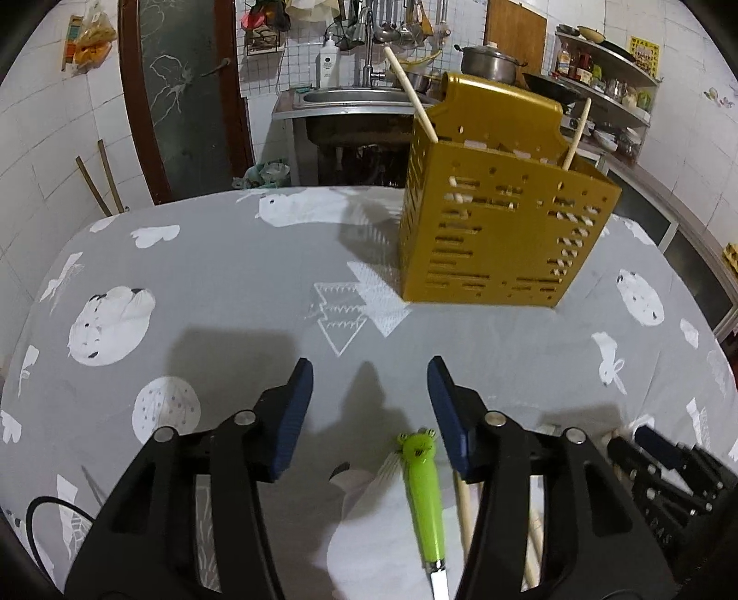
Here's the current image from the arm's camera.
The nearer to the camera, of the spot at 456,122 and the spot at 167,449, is the spot at 167,449.
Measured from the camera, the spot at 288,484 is 12.9 centimetres away.
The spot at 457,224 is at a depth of 16.9 centimetres.
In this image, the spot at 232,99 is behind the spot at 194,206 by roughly 69.4 centimetres.
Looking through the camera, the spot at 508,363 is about 18.7 centimetres away.
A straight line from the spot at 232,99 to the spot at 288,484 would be 146.9 centimetres long.
